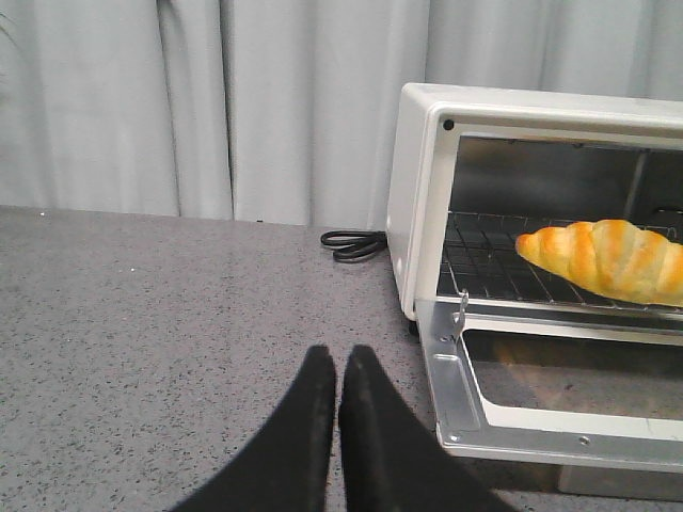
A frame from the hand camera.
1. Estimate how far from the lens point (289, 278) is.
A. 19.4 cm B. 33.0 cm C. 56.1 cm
C.
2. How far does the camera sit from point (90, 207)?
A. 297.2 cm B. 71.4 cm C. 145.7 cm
B.
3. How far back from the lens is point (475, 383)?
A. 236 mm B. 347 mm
B.
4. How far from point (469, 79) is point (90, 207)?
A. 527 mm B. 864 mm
A.
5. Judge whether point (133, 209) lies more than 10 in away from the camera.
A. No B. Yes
B.
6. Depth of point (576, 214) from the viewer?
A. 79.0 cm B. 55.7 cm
B.
